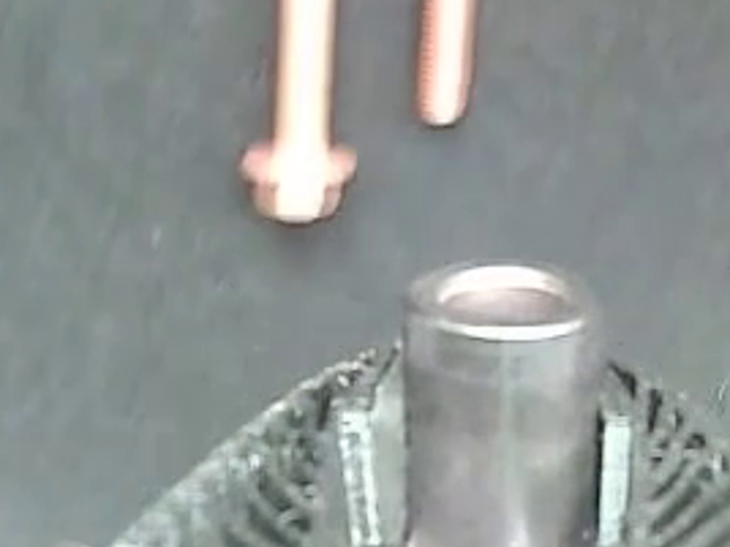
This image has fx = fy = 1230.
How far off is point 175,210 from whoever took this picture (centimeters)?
It's roughly 25.4 centimeters from the lens.

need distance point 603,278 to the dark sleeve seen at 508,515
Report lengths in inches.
I'd say 5.2 inches.

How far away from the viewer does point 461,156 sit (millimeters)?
The camera is 241 millimeters from point 461,156.

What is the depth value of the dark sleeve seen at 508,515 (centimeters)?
About 11.9 centimeters.

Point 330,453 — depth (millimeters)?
Maybe 116 millimeters.

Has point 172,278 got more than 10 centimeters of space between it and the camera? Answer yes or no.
yes

